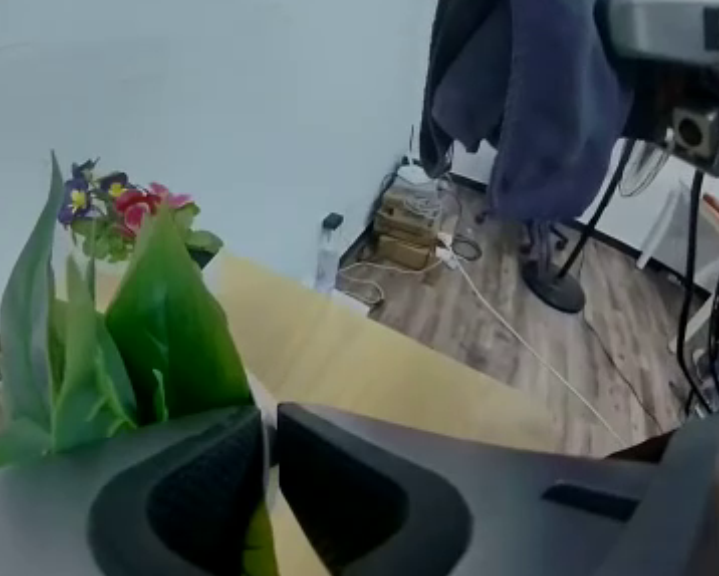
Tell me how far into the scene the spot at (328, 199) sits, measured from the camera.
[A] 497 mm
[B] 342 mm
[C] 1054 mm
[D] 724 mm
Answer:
[C]
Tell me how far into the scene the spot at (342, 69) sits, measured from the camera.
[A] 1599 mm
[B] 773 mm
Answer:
[B]
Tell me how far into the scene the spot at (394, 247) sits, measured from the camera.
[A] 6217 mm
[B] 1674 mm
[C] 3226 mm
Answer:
[B]
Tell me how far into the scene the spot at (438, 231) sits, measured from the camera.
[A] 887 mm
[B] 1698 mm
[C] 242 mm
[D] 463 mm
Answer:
[B]
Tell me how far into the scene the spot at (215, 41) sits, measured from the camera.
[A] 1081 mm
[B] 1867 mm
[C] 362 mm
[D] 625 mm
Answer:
[C]
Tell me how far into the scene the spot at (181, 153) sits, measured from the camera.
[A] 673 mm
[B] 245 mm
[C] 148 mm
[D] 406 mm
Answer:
[D]
